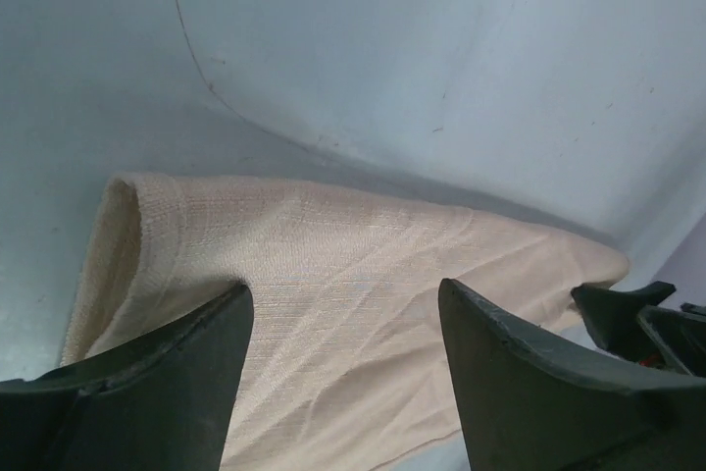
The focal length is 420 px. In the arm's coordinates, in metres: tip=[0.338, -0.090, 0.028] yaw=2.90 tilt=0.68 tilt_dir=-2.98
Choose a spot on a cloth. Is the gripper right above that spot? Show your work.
Cloth: pixel (341, 254)
Going straight down, the gripper lands at: (314, 266)
Error right in the picture ~ 0.012 m
Error up in the picture ~ 0.000 m
Picture right, in the arm's axes = (cos(yaw), sin(yaw)) = (cos(2.90), sin(2.90)) = (-0.971, 0.239)
Picture up, in the arm's axes = (-sin(yaw), cos(yaw)) = (-0.239, -0.971)
Move = error right * picture right + error up * picture up = 0.012 * (-0.971, 0.239) + 0.000 * (-0.239, -0.971) = (-0.012, 0.003) m
New position = tip + move = (0.338, -0.090) + (-0.012, 0.003) = (0.326, -0.087) m
Distance to move = sqrt((-0.012)**2 + 0.003**2) = 0.012 m
Lined up (within 0.02 m)? 0.012 < 0.02, so yes
